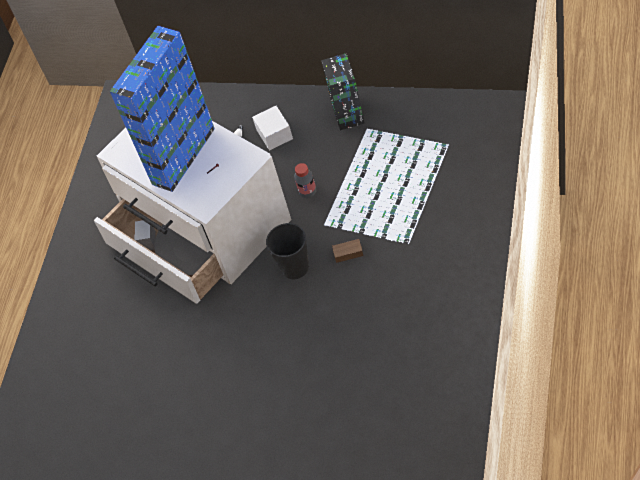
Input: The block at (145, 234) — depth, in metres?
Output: 2.98 meters.
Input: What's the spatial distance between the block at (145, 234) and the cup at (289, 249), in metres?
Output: 0.34 meters.
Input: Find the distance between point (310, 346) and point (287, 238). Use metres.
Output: 0.26 meters.
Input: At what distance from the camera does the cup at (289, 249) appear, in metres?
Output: 2.94 meters.
